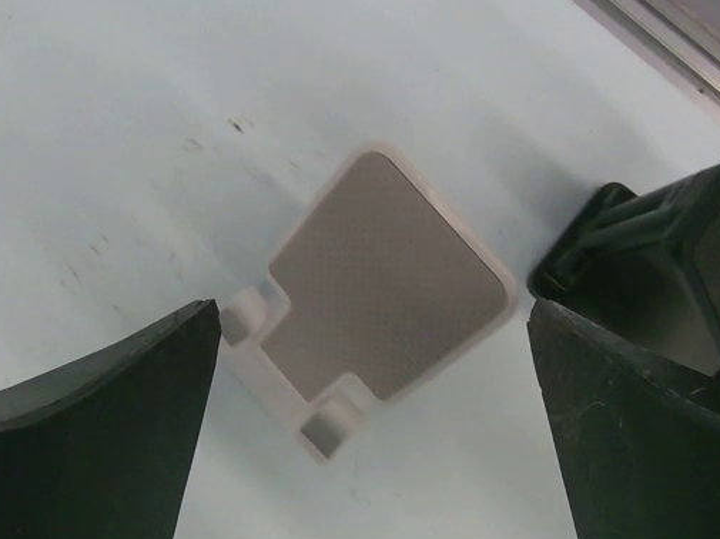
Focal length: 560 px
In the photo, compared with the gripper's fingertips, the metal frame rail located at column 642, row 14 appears higher.
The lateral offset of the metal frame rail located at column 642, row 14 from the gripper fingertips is 0.15 m right.
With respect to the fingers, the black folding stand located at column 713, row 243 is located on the right.
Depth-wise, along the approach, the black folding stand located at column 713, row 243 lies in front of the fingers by 0.02 m.
